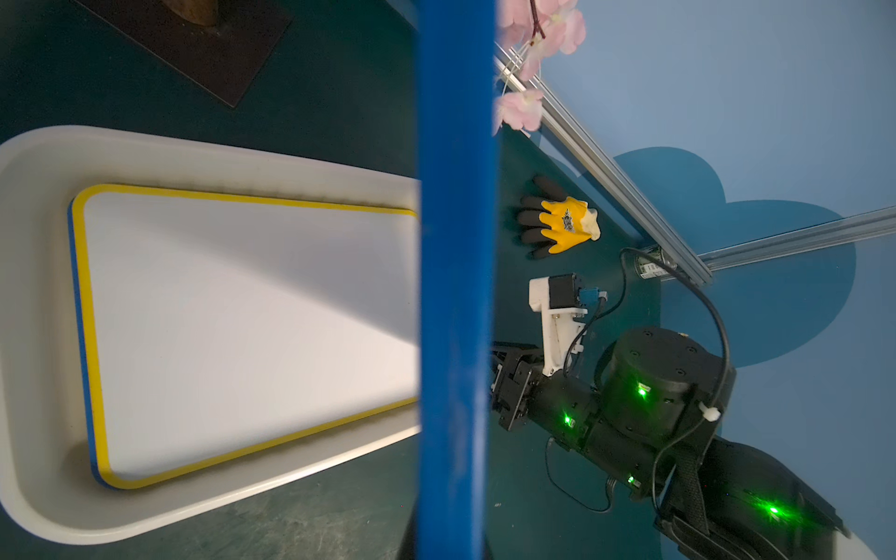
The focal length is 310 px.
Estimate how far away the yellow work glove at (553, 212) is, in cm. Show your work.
Actual size ≈ 13.1 cm
Edges: (541, 176), (567, 249)
Size in pixels = √((567 − 541)² + (249 − 176)²) = 77 px
Distance from the camera = focal length × actual size / size in pixels = 310 × 13.1 / 77 = 52.7 cm
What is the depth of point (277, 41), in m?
0.350
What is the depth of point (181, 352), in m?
0.208
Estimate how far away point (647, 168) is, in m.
0.630
